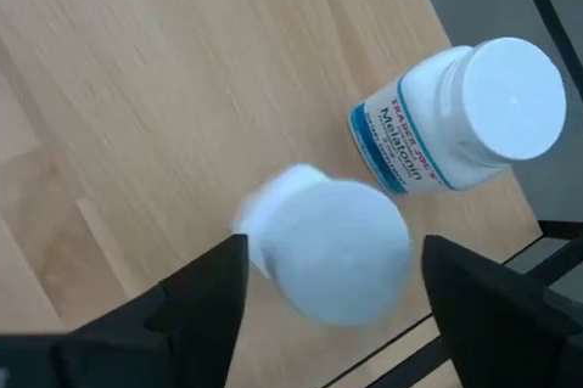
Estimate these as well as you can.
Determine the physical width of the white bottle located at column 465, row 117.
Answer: 4.6 centimetres
